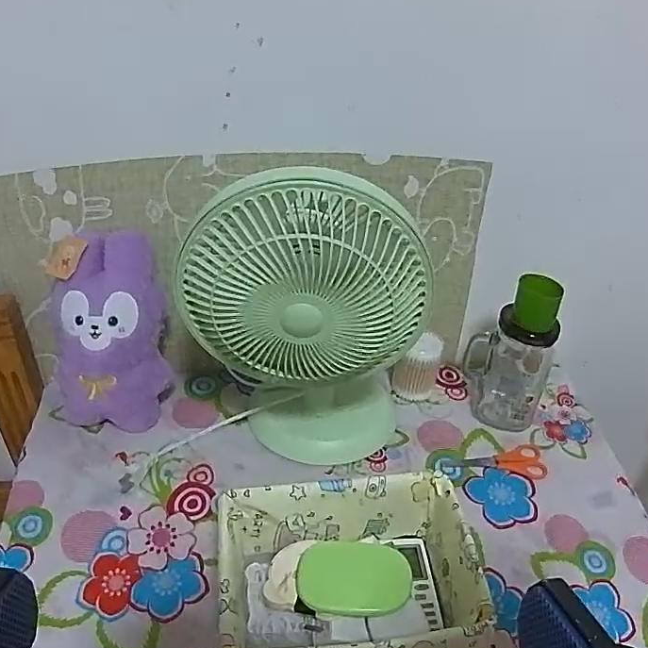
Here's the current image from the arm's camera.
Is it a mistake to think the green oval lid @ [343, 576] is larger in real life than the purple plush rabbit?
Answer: Yes
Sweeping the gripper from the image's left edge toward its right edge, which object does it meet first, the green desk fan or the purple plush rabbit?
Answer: The purple plush rabbit
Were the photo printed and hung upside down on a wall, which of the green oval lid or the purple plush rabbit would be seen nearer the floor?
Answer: The purple plush rabbit
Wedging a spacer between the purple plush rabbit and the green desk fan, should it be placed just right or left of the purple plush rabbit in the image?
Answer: Right
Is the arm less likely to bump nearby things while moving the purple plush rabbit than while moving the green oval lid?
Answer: No
